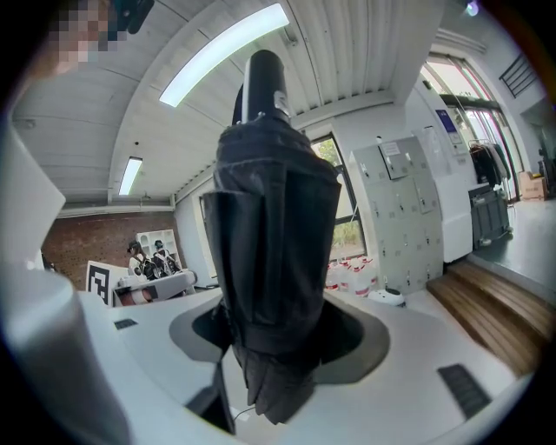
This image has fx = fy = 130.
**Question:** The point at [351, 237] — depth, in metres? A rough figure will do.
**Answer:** 2.09 metres.

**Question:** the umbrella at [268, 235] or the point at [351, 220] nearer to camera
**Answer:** The umbrella at [268, 235].

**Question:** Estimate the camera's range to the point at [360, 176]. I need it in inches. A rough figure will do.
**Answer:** 51 inches.

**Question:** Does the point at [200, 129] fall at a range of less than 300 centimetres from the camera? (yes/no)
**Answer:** Yes.

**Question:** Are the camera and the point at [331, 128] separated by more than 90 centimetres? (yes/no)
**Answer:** Yes.

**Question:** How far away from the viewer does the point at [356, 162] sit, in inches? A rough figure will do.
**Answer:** 51 inches.

